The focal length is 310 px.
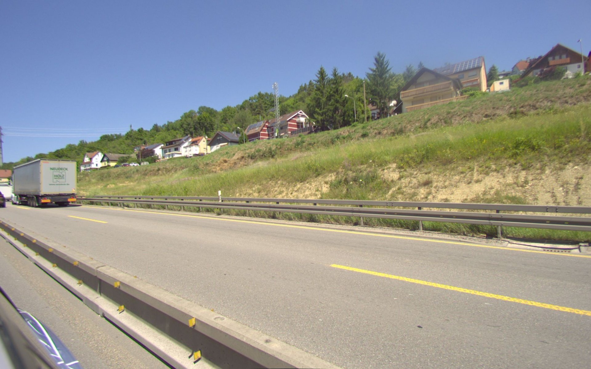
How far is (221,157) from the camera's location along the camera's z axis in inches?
2168

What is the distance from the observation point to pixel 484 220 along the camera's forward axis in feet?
25.9

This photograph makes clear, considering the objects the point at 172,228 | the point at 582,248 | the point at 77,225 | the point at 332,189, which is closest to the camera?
the point at 582,248

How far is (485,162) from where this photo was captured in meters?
13.4

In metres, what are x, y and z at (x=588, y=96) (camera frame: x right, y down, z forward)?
(23.96, -6.85, 24.76)

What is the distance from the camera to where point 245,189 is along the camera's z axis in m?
21.8

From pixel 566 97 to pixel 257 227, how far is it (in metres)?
29.4

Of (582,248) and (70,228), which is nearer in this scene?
(582,248)

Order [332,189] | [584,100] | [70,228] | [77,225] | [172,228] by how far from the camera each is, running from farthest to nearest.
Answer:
1. [584,100]
2. [332,189]
3. [77,225]
4. [70,228]
5. [172,228]

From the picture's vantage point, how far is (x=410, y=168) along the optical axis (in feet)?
50.6

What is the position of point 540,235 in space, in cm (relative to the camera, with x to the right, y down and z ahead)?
(629, 128, 775)

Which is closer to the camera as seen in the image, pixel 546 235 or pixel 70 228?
pixel 546 235

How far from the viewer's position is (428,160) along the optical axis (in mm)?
15342

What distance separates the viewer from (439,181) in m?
13.7

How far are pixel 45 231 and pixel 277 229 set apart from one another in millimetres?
8603

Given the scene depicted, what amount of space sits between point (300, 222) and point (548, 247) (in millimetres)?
7430

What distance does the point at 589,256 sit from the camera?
19.5 ft

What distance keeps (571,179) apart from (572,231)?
482 cm

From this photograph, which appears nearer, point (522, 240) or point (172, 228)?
point (522, 240)

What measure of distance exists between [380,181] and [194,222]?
9.11 metres

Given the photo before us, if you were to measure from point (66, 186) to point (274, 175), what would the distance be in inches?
714

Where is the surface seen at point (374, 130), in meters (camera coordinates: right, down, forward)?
(10.78, -6.64, 39.53)

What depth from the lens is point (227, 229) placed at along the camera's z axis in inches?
416
